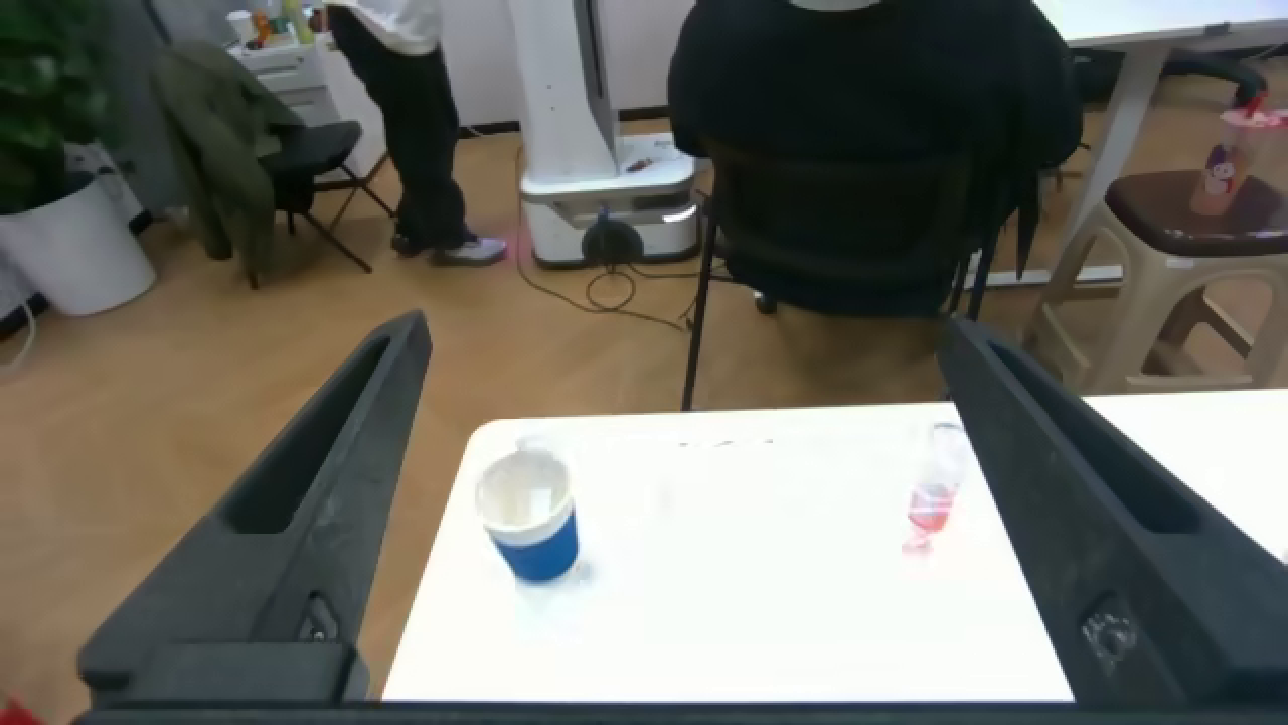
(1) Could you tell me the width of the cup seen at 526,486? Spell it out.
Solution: Sixty-six millimetres.
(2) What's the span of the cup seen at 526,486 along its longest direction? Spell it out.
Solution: One hundred two millimetres.
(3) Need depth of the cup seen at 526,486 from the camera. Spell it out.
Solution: Five hundred eight millimetres.
